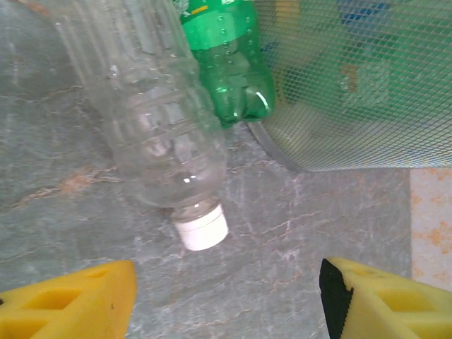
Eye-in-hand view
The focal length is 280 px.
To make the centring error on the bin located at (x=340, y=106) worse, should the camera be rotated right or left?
Left.

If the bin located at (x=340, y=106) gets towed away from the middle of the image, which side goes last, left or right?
Left.

